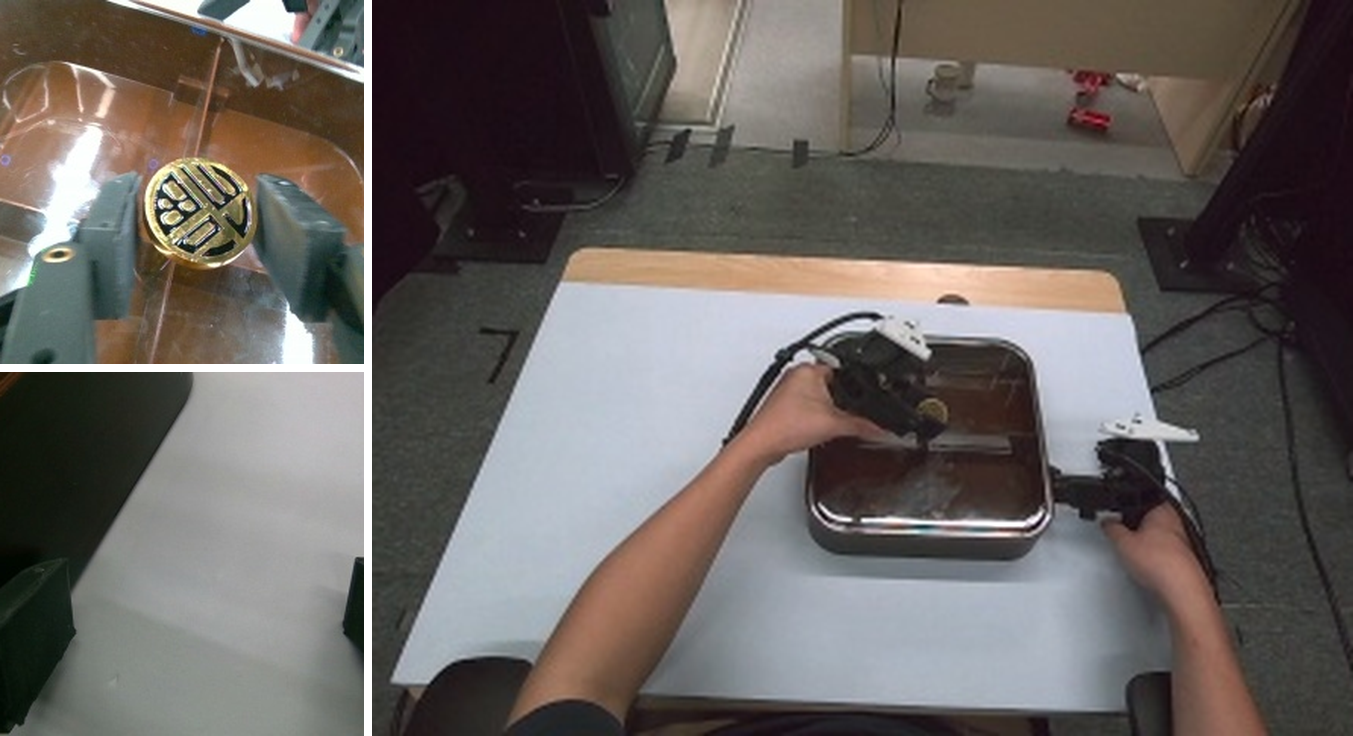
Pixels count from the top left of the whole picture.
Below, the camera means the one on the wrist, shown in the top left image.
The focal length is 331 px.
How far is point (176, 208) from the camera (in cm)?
9.2
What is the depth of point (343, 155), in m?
0.227
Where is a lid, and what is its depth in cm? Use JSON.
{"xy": [36, 152], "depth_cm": 18.8}
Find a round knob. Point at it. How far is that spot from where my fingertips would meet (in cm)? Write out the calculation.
Where the fingertips would meet: at (196, 204), depth ≈ 11.4 cm
Round knob: at (199, 211), depth ≈ 9.3 cm
Ahead = object depth - fingertip depth = 9.3 - 11.4 = -2.1 cm
Right of the fingertips ≈ -0.1 cm
Down from the fingertips ≈ 0.1 cm
Distance = √(ahead² + right² + down²) = √((-2.1)² + (-0.1)² + 0.1²) = 2.1 cm
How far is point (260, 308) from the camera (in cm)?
17.0
